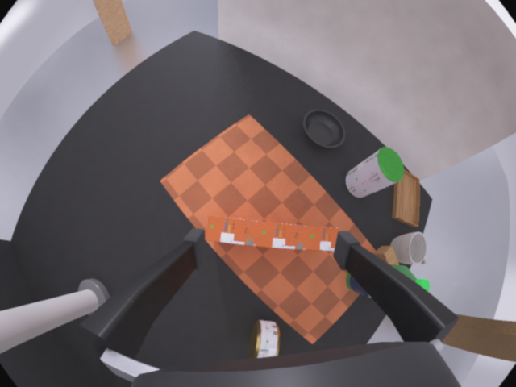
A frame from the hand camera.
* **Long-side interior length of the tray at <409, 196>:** 5 inches
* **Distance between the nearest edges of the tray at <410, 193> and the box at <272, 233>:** 8 inches
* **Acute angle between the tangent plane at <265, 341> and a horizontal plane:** 35 degrees
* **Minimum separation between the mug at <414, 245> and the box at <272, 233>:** 7 inches
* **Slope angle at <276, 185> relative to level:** 0 degrees
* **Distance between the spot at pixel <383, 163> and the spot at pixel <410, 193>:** 10 inches
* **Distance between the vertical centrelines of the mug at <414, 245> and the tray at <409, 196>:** 5 inches
